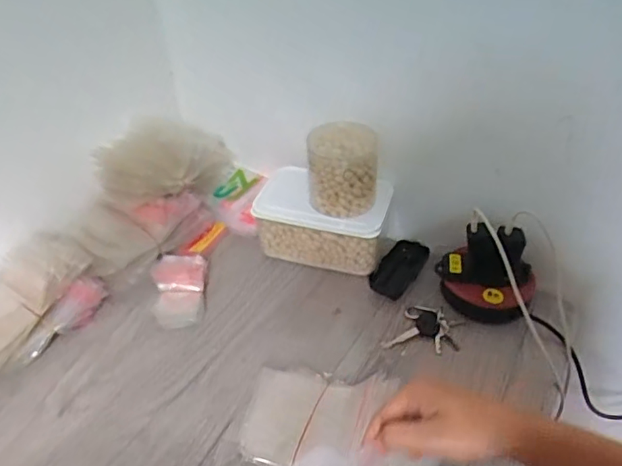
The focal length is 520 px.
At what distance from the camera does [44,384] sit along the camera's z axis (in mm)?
638

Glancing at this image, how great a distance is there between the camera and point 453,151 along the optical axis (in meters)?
0.683

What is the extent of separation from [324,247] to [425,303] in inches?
6.25

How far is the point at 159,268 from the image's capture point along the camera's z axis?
70.0cm

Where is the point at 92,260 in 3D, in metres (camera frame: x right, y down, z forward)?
(-0.292, 0.037, 0.706)

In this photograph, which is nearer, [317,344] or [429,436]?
[429,436]

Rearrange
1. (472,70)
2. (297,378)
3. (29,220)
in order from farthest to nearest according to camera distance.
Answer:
(29,220) > (297,378) > (472,70)

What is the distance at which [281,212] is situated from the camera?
72.5 centimetres

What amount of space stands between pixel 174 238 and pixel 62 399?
275 millimetres

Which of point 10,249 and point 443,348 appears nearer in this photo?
point 443,348

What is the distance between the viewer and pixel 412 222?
80.8 centimetres

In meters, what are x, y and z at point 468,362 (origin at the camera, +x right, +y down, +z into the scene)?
(0.197, 0.162, 0.646)

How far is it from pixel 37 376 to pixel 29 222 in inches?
8.89

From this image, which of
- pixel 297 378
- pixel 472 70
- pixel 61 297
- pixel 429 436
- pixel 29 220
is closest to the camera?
pixel 429 436

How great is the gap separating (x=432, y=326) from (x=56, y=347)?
1.588 feet

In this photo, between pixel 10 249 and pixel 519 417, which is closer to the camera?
pixel 519 417

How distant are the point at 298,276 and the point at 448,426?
42.8 centimetres

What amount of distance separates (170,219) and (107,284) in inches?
5.49

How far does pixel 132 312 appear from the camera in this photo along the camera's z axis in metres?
0.712

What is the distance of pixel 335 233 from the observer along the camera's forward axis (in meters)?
0.710

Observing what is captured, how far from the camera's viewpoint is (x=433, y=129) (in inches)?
25.61

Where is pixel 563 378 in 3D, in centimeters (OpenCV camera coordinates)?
(31.8, 18.3, 64.8)

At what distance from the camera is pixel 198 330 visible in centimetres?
69.0
